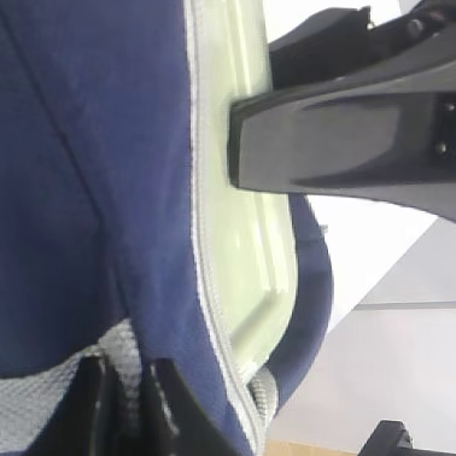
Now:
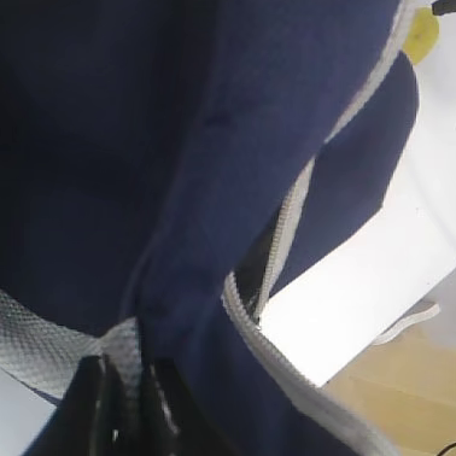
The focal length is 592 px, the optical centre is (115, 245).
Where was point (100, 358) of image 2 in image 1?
on the gripper
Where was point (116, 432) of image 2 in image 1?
on the gripper
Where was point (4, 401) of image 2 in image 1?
out of view
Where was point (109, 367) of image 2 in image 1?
on the gripper
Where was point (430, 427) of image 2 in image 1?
out of view
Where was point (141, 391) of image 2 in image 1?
on the gripper
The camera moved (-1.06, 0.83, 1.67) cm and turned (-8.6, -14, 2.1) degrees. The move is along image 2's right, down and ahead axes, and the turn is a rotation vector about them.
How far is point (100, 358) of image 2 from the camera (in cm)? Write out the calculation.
Same point in image 1: it moves with the camera, so can't triangulate
Estimated depth ~ 11.5 cm
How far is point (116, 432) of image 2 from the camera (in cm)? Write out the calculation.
Same point in image 1: it moves with the camera, so can't triangulate
Estimated depth ~ 10.7 cm
